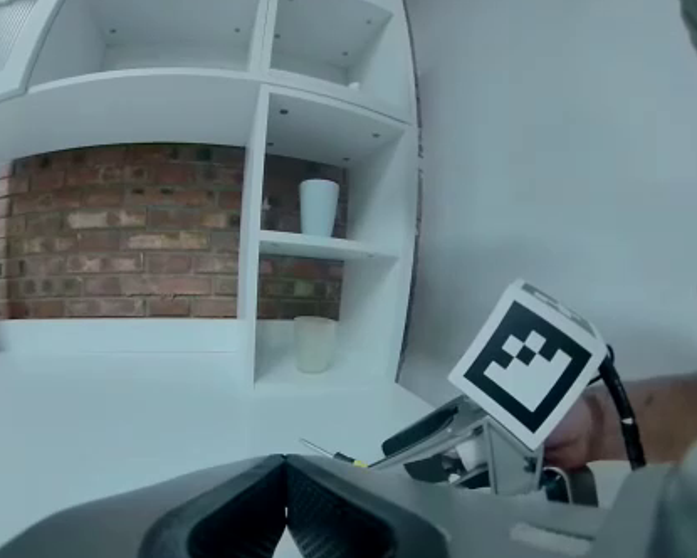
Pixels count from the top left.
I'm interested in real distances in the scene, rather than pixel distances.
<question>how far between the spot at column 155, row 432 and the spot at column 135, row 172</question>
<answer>I'd say 64 centimetres.</answer>
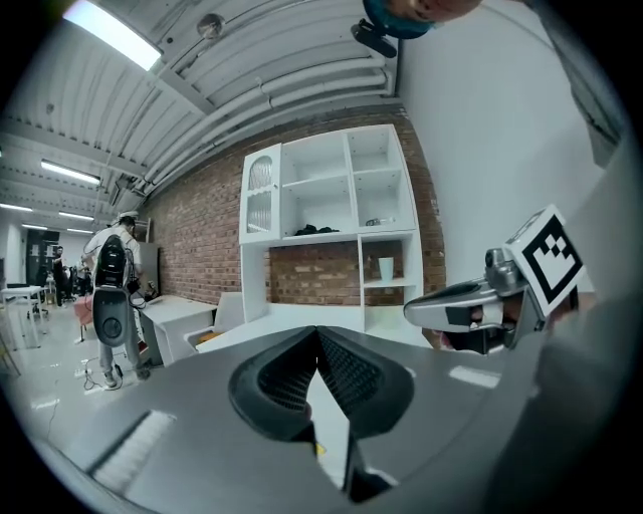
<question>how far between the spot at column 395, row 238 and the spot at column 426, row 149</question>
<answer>I'd say 80 centimetres.</answer>
